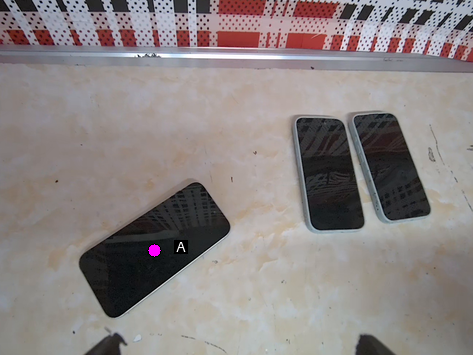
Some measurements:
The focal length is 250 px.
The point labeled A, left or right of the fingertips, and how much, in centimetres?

left: 8

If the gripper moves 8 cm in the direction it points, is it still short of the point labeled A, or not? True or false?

True.

